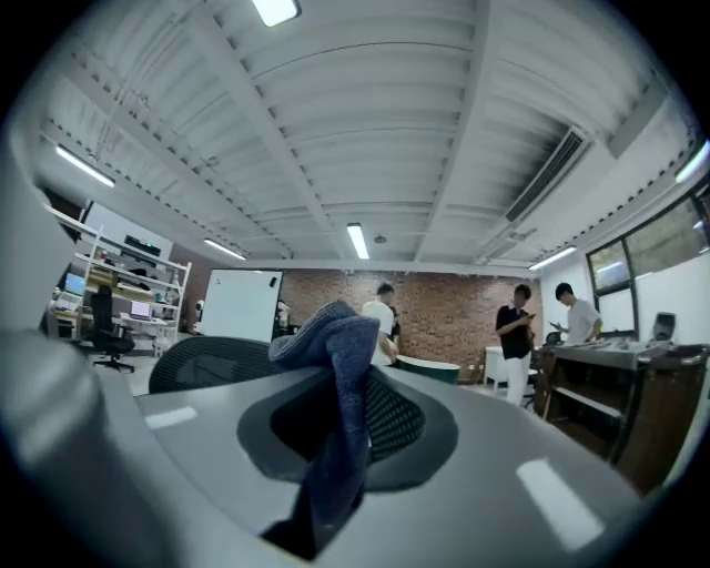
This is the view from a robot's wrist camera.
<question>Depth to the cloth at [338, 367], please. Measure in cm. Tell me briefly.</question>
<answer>Along the camera's viewing axis, the cloth at [338, 367] is 8.9 cm out.</answer>
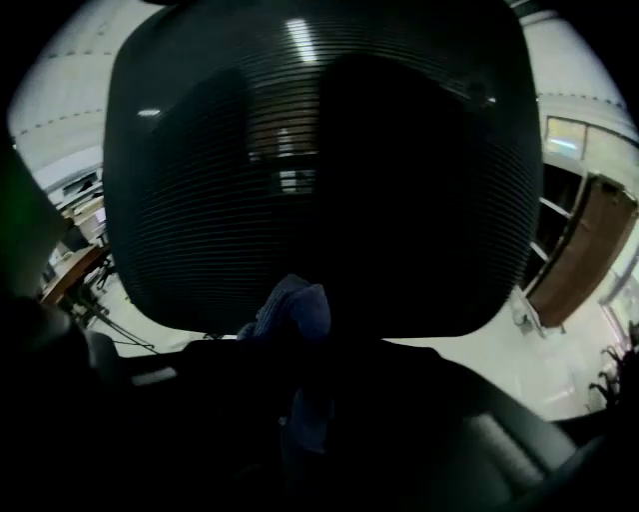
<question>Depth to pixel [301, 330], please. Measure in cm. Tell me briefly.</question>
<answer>Along the camera's viewing axis, pixel [301, 330] is 9.0 cm out.</answer>
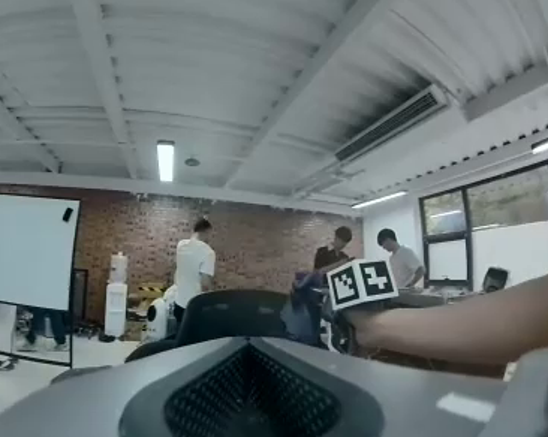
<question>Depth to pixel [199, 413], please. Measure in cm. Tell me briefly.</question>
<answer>Along the camera's viewing axis, pixel [199, 413] is 6.7 cm out.</answer>
